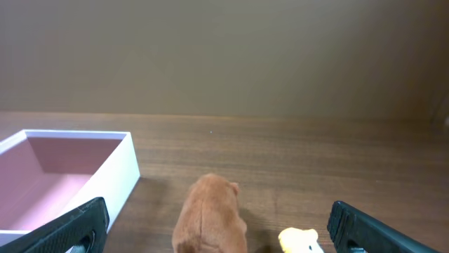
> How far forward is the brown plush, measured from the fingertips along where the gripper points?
Estimated 8.7 cm.
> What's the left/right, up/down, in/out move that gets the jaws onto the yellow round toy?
8.1 cm to the right, 14.1 cm down and 9.9 cm forward.
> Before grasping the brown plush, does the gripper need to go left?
Yes.
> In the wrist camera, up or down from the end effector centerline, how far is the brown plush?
That's 11.4 cm down, gripper frame.
